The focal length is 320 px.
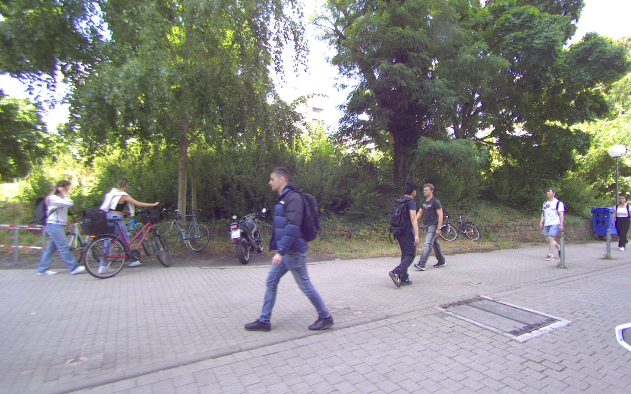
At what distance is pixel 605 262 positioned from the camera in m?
7.92

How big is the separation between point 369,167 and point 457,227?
3.70 metres

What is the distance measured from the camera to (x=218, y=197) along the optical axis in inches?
396

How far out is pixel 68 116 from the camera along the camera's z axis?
20.2ft

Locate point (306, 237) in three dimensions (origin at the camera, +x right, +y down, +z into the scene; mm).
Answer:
(-124, 403, 3599)

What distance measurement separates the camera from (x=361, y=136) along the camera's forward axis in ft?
42.8

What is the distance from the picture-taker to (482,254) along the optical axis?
28.8 feet

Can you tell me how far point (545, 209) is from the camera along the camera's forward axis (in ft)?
29.2

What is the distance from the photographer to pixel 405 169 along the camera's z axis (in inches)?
479

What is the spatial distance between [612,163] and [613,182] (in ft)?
4.01

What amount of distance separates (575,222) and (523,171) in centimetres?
289

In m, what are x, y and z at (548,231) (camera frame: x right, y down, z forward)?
(6.23, 0.83, 8.76)

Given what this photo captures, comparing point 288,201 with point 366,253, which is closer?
point 288,201

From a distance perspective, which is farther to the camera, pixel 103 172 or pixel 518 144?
pixel 518 144

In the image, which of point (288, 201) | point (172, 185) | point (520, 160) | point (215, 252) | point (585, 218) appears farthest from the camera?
point (520, 160)

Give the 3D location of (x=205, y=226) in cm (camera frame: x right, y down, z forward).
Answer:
(-336, 78, 972)

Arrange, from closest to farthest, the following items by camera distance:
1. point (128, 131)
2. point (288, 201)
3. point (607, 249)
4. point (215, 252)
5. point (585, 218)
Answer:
point (288, 201)
point (128, 131)
point (215, 252)
point (607, 249)
point (585, 218)

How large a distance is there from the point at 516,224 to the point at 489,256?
205 inches

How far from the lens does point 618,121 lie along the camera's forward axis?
19599 millimetres

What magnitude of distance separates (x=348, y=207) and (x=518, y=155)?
8834mm

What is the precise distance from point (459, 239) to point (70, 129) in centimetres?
1076

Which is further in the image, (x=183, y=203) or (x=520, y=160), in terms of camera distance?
(x=520, y=160)

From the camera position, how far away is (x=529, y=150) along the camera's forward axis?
14056 mm
